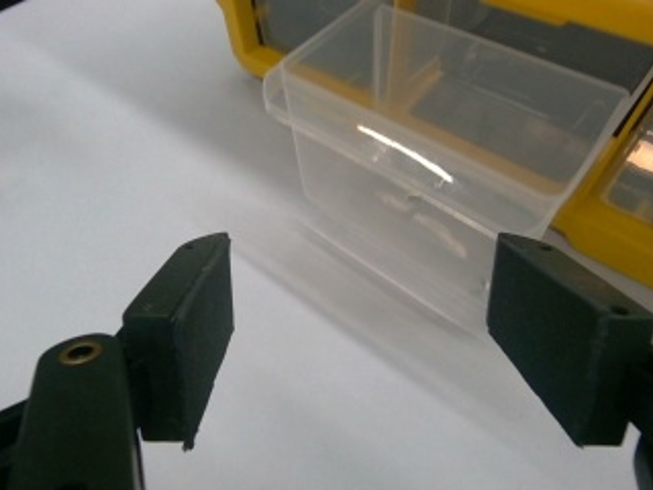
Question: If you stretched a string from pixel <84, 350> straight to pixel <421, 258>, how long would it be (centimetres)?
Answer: 19 centimetres or so.

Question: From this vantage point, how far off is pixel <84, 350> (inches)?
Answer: I'd say 3 inches.

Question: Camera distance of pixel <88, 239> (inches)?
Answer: 10 inches from the camera.

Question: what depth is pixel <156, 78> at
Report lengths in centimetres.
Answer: Roughly 35 centimetres from the viewpoint.

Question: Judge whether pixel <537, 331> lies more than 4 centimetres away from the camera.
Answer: Yes

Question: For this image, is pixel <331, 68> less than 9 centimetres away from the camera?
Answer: No

